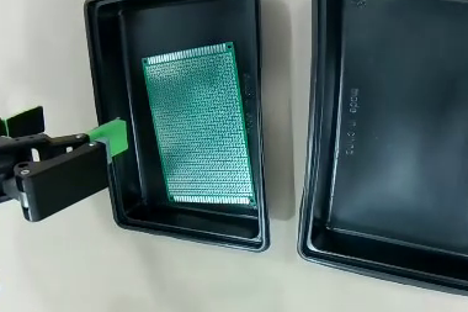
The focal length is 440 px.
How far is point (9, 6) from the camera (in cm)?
37.4
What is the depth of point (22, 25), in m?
0.375
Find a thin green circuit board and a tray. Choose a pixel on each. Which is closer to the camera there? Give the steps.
Thin green circuit board: at (191, 84), depth ≈ 31.9 cm
Tray: at (434, 57), depth ≈ 23.6 cm
Compare the depths: 23.6 < 31.9
Closer: tray
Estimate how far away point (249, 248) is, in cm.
31.7
